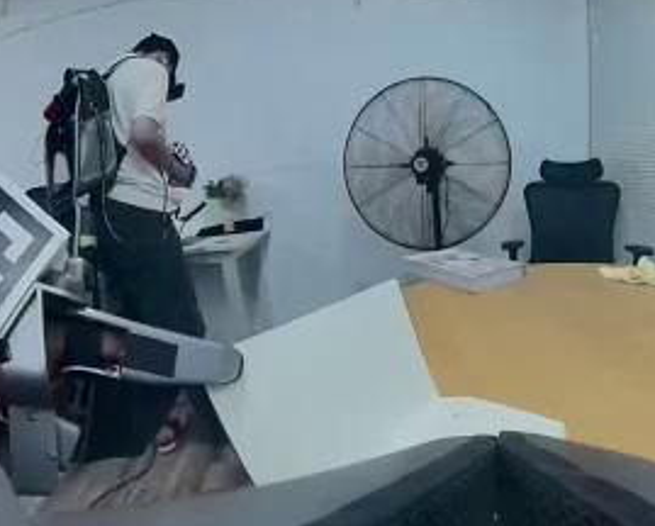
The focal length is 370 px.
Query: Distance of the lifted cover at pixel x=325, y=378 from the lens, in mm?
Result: 264 millimeters or so.
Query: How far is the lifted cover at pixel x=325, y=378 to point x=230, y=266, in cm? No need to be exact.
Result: Roughly 153 centimeters in a straight line.
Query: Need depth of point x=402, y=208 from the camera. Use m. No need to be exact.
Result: It's about 1.69 meters away.
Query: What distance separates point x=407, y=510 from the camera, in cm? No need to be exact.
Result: About 7 centimeters.
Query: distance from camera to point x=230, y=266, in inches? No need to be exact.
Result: It's 68 inches away.
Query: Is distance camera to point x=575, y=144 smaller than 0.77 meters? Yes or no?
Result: no
